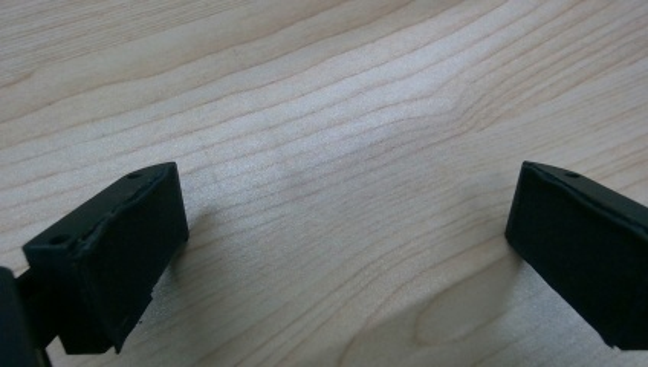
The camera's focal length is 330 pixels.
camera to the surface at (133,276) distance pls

6.7 cm

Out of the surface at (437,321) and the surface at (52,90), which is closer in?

The surface at (437,321)

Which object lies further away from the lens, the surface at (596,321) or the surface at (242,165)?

The surface at (242,165)

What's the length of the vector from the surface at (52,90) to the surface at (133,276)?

9.4 cm

